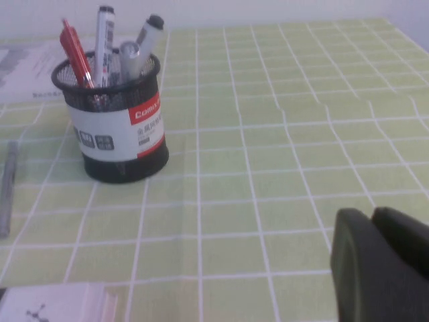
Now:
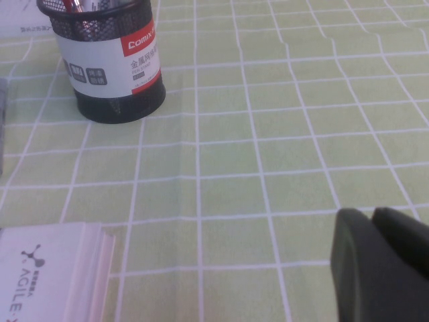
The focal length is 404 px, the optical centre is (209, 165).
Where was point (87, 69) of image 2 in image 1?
[96, 136]
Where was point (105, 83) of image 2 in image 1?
[112, 148]
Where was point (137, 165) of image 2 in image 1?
[140, 224]
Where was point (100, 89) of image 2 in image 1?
[107, 154]
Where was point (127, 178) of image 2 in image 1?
[130, 237]
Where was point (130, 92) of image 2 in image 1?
[135, 156]
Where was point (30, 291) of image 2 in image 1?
out of view
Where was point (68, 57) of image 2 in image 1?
[78, 125]
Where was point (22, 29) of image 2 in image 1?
[34, 95]
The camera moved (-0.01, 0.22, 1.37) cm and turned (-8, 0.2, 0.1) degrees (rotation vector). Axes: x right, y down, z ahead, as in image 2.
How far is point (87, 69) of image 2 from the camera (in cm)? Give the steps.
In image 1: (96, 136)
Lens distortion: small
Corrected for the turn = (96, 136) rotated by (8, -0.2, -0.1) degrees = (92, 78)
Shift in y = 78 - 69 = 9 px, too small to triangulate
Depth ≈ 31.4 cm
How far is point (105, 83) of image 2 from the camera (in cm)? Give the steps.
In image 1: (112, 148)
Lens distortion: small
Corrected for the turn = (112, 148) rotated by (8, -0.2, -0.1) degrees = (109, 91)
Shift in y = 91 - 83 = 8 px, too small to triangulate
Depth ≈ 32.1 cm
